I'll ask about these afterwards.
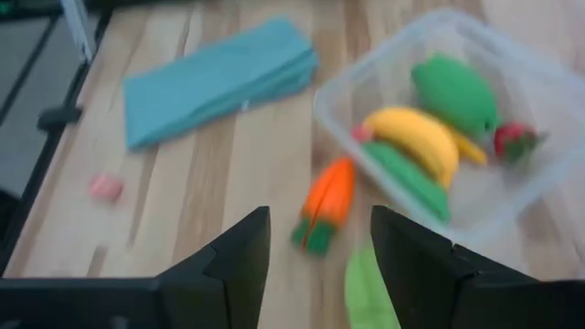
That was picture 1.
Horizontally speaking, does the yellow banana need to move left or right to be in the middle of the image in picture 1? Left.
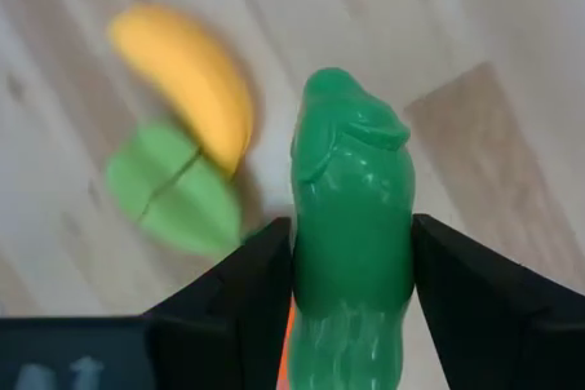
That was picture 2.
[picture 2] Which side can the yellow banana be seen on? Left.
